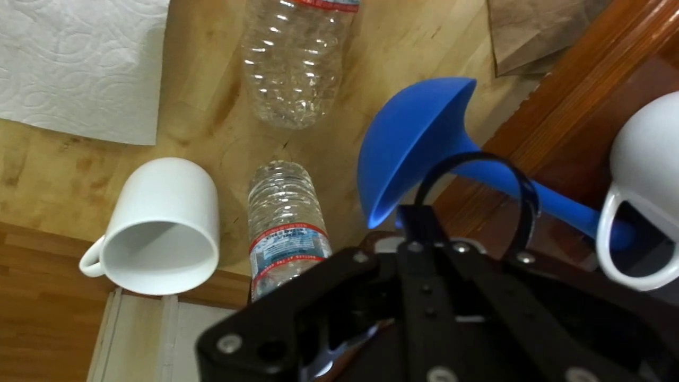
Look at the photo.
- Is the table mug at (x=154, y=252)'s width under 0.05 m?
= No
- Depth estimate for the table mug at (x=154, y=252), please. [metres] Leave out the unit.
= 0.334
